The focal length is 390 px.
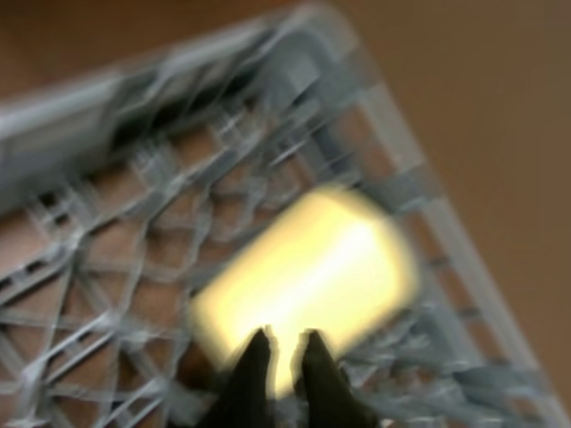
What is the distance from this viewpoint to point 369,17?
37.5 cm

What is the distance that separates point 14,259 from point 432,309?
31.8 cm

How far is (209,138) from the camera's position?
12.36 inches

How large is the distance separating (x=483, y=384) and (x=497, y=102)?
254 millimetres

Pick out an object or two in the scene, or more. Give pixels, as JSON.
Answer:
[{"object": "yellow cup", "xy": [312, 279]}]

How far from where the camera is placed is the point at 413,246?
1.058 feet

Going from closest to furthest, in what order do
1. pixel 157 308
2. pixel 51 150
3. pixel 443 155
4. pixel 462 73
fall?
pixel 51 150 → pixel 157 308 → pixel 462 73 → pixel 443 155

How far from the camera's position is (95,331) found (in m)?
0.244

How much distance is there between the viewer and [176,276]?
0.909 ft

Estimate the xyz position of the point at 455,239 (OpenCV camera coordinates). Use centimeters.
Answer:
(13.0, 2.0, 29.3)

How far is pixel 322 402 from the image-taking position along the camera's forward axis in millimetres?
62

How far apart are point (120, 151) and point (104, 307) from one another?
105mm

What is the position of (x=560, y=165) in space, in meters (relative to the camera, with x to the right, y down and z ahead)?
(0.235, -0.041, 0.324)

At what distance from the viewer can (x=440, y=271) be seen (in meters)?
0.317

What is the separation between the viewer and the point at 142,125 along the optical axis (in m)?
0.257

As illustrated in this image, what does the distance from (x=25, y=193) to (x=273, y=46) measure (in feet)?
0.638

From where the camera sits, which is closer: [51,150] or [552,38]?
[51,150]

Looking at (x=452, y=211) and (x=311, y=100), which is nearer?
(x=311, y=100)
